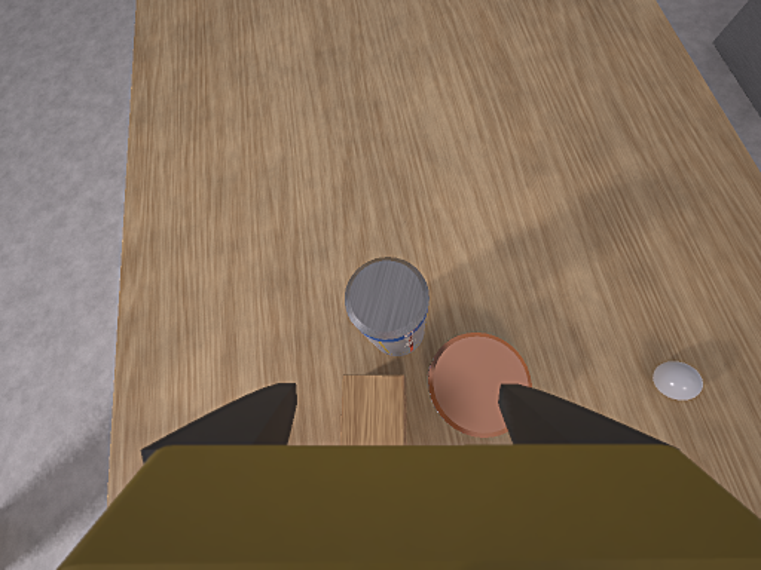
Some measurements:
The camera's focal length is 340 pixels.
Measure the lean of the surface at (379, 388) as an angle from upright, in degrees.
90
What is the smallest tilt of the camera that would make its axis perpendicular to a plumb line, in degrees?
73
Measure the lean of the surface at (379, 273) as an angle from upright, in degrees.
90
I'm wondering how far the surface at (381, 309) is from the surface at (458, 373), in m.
0.12
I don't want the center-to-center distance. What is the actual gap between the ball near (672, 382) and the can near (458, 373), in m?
0.11
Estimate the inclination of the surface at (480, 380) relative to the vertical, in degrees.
90
